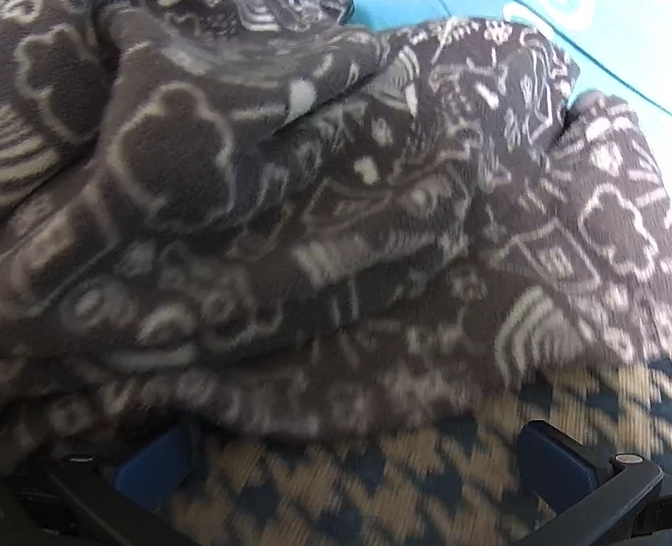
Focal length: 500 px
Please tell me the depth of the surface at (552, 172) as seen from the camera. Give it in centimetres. 20.6
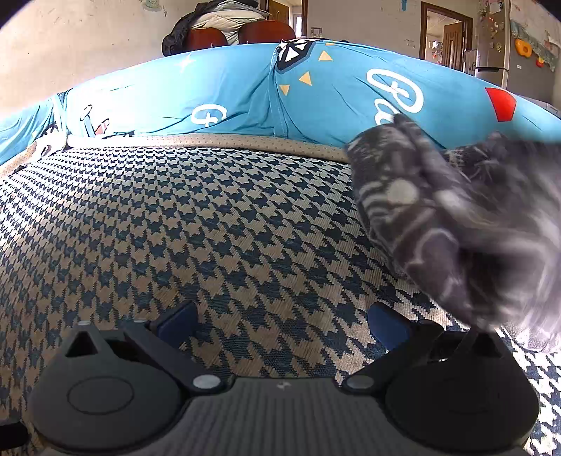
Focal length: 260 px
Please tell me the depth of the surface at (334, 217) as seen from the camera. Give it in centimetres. 22.0
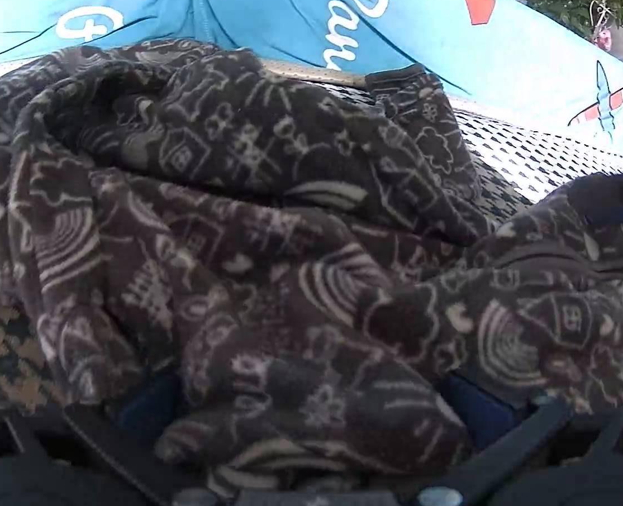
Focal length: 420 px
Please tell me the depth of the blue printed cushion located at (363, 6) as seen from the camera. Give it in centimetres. 41.1
